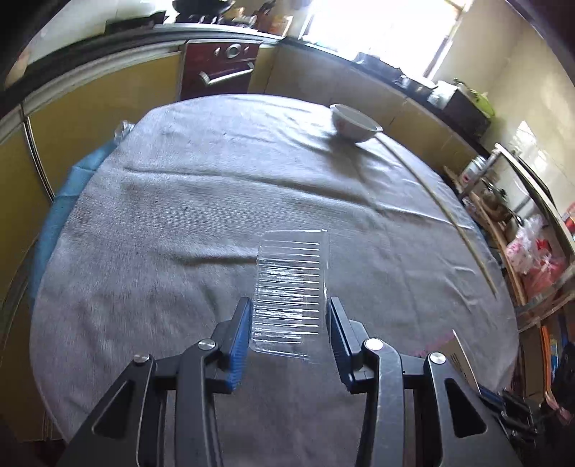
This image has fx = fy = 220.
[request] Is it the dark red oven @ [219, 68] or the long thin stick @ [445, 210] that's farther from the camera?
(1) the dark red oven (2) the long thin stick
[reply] (1) the dark red oven
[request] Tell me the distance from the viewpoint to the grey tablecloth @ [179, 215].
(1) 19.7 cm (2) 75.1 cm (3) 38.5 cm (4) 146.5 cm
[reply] (1) 19.7 cm
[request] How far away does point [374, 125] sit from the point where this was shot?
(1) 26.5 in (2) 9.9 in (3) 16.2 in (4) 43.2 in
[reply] (3) 16.2 in
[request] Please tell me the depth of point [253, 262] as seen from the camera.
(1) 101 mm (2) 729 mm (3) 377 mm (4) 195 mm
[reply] (4) 195 mm
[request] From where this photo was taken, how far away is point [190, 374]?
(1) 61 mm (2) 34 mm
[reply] (1) 61 mm
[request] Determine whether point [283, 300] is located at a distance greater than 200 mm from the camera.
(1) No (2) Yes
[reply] (1) No
